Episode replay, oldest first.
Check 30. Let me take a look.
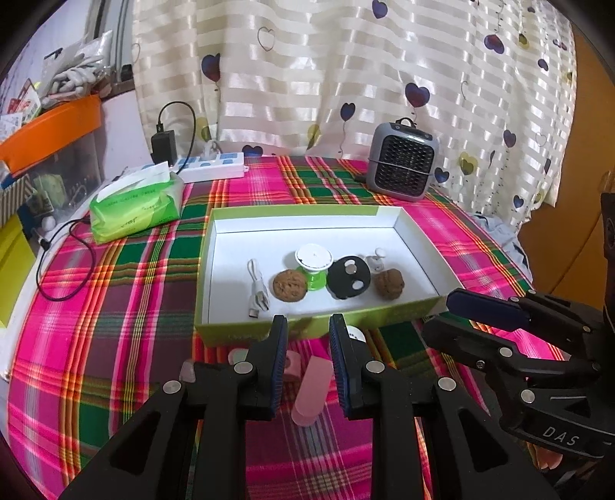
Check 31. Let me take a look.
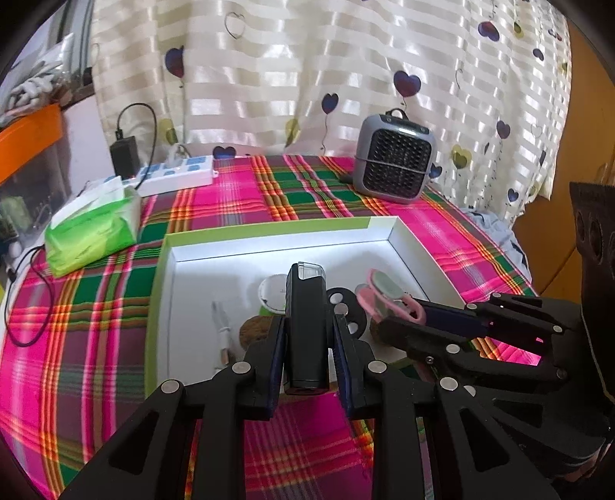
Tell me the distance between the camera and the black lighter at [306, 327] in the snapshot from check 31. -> 10.4 centimetres
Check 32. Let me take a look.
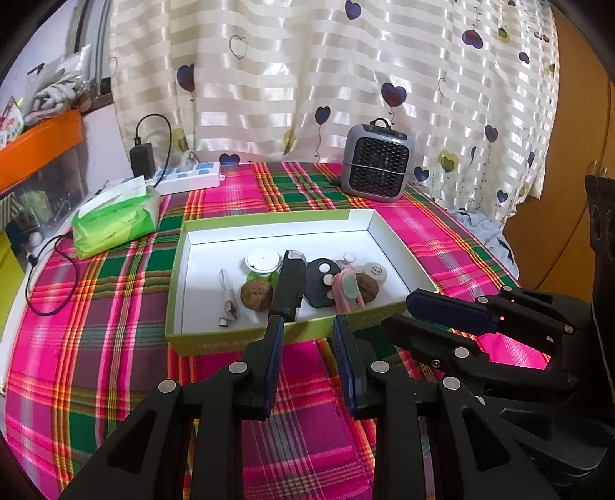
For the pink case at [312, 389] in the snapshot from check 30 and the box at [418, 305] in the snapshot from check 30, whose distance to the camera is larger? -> the box
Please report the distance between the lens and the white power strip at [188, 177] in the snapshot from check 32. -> 36.1 centimetres
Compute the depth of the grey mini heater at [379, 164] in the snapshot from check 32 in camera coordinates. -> 36.1 centimetres
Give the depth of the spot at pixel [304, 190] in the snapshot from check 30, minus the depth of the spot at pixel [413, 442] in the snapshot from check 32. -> 33.3 centimetres
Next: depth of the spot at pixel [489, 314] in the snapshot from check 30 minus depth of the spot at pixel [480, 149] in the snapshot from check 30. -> -40.2 centimetres
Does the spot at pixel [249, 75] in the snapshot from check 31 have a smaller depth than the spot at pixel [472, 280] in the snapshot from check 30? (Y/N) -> N
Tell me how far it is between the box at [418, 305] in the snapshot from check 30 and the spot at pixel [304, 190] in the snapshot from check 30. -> 26.4 centimetres
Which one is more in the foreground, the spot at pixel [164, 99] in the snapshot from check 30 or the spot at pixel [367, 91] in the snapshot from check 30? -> the spot at pixel [164, 99] in the snapshot from check 30
